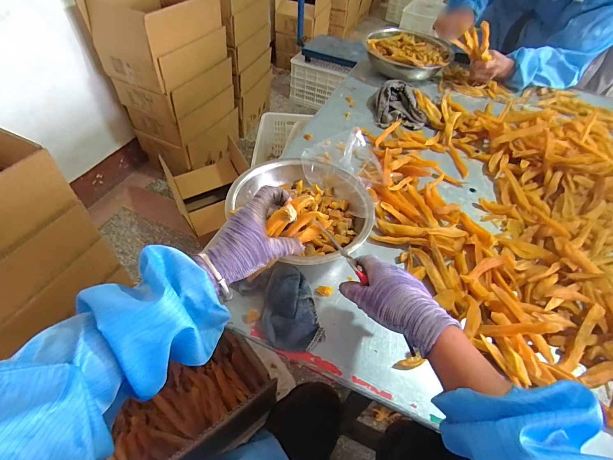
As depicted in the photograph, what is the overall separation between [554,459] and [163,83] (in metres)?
1.54

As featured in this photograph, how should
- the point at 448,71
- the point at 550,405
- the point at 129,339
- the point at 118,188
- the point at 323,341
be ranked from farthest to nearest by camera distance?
1. the point at 118,188
2. the point at 448,71
3. the point at 323,341
4. the point at 129,339
5. the point at 550,405

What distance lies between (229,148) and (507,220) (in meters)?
1.53

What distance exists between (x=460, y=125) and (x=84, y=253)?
103.6 centimetres

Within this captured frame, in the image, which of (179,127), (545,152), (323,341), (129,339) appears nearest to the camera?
(129,339)

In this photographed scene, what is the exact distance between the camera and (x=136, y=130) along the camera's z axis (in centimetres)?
164.0

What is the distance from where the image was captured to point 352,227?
1.995 feet

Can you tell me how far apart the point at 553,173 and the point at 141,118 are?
63.75 inches

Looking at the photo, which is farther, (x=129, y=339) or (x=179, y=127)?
(x=179, y=127)

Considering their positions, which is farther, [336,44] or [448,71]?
[336,44]

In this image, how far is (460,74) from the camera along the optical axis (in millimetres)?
1093

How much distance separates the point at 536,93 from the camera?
3.397 feet

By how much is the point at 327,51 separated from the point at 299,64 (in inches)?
8.47

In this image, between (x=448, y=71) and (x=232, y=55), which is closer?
(x=448, y=71)

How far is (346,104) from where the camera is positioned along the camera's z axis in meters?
0.95

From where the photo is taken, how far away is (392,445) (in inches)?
21.35

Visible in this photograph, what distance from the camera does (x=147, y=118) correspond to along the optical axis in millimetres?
1516

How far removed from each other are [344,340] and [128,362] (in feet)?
0.97

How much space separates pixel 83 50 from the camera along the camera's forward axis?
1.36 metres

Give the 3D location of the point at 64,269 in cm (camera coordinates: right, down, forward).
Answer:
(-56.7, 9.3, 75.4)

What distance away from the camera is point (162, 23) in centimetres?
120.5

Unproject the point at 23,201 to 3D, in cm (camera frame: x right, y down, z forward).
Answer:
(-54.2, -5.4, 61.8)

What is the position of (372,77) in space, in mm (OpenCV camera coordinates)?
(216, -502, 1062)
